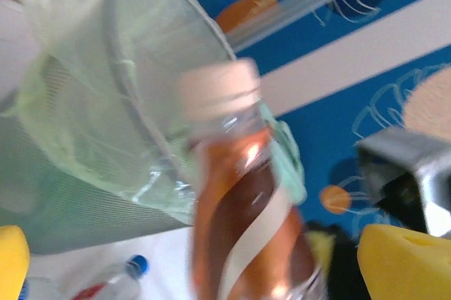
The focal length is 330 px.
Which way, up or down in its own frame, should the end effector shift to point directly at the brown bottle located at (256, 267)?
Down.
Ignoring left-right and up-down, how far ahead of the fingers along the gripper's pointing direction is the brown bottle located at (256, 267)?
1.7 cm.
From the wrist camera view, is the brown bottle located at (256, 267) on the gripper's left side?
no
